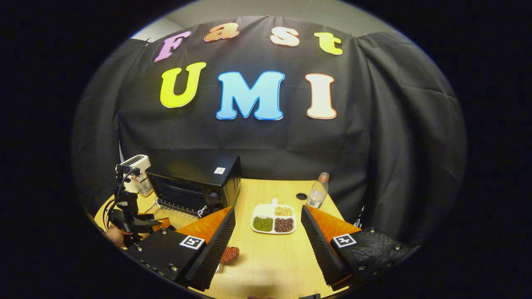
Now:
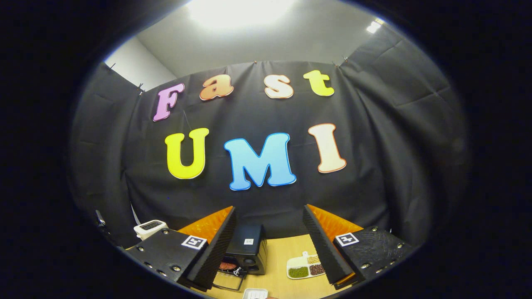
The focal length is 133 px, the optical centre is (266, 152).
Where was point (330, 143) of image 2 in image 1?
[324, 92]
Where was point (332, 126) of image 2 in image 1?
[331, 79]
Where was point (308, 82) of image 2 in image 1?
[318, 39]
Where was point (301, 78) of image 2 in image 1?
[312, 35]
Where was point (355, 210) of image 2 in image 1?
[334, 167]
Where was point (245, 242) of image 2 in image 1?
[216, 171]
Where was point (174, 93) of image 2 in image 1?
[180, 38]
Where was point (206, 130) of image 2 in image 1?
[203, 64]
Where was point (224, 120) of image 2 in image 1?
[223, 57]
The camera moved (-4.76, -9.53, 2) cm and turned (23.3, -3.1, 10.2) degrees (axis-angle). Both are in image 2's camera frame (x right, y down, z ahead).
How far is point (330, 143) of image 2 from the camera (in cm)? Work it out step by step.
Match in image 1: (324, 92)
Lens distortion: too large to triangulate
Estimated depth ~ 67.0 cm
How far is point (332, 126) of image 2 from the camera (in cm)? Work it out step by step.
Match in image 1: (331, 79)
Lens distortion: too large to triangulate
Estimated depth ~ 68.7 cm
